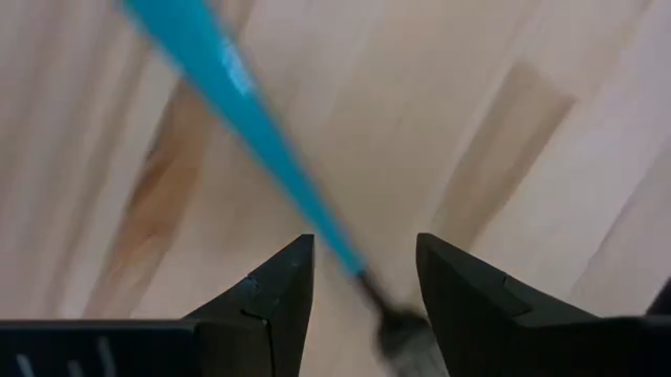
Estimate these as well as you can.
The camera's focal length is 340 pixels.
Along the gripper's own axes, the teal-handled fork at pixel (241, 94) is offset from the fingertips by 3.9 cm to the left, 4.8 cm up and 1.0 cm forward.
